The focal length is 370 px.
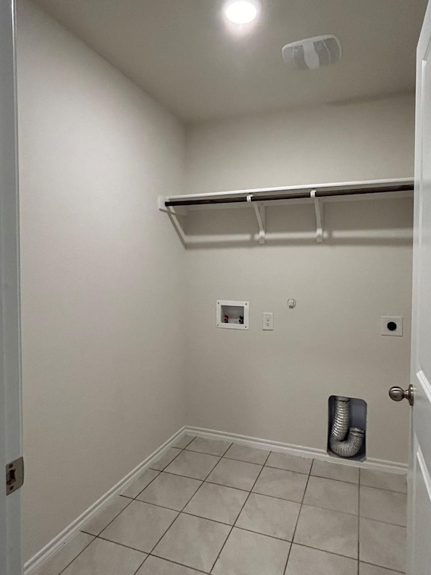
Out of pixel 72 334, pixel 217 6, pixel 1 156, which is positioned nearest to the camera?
pixel 1 156

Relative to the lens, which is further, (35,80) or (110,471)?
(110,471)

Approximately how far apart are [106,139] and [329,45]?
1.26 metres

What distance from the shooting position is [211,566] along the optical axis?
1.69 meters

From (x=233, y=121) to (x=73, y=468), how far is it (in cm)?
248

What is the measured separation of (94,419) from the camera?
2062 mm

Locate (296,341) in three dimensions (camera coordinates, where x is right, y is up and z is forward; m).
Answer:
(0.59, -0.39, 2.68)

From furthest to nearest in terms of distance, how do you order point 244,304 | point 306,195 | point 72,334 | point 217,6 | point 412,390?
point 244,304, point 306,195, point 72,334, point 217,6, point 412,390

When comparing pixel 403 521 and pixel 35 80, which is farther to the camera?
pixel 403 521

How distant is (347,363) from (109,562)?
177cm

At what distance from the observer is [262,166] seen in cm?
271

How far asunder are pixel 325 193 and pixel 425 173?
4.32ft

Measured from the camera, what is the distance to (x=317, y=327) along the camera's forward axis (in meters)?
2.61

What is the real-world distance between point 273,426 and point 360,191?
1.77 m

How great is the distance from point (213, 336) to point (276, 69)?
187cm

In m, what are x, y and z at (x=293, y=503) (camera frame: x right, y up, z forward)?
(0.44, -1.23, 2.12)

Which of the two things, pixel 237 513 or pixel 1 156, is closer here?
pixel 1 156

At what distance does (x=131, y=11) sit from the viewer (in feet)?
5.35

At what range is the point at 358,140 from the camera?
2456 millimetres

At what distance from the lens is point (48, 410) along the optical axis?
1.77m

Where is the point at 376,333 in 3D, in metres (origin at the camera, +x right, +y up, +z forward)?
(1.08, -0.31, 2.45)

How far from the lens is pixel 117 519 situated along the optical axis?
2012 millimetres

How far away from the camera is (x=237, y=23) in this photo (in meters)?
1.68
